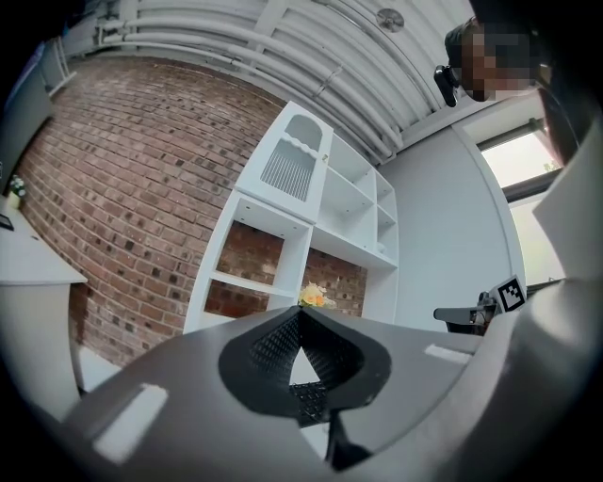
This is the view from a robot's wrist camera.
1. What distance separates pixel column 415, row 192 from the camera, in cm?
approx. 112.3 centimetres
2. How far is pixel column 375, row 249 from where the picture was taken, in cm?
approx. 70.7 centimetres
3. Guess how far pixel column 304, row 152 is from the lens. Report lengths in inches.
approx. 22.1 inches
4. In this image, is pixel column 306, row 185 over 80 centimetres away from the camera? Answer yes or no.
no
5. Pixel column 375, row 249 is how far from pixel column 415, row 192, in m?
approx. 0.963 metres
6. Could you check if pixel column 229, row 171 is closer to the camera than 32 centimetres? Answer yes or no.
no
